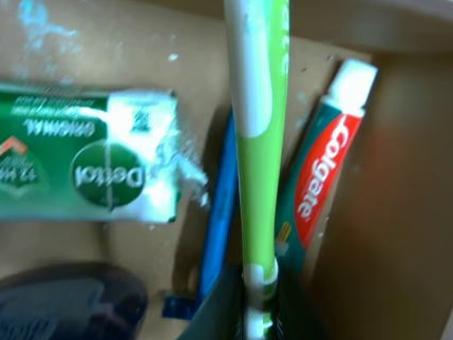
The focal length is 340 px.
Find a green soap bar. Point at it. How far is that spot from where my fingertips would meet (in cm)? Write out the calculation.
Where the fingertips would meet: pixel (251, 281), depth ≈ 9.5 cm
Green soap bar: pixel (56, 153), depth ≈ 12.7 cm
Ahead = object depth − fingertip depth = 12.7 − 9.5 = 3.2 cm
Right of the fingertips ≈ -7.3 cm
Down from the fingertips ≈ -3.6 cm
Straight-line distance = √(ahead² + right² + down²) = √(3.2² + (-7.3)² + (-3.6)²) = 8.7 cm
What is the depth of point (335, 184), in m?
0.184
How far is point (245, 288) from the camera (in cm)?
7.8
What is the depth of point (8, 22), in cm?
13.6
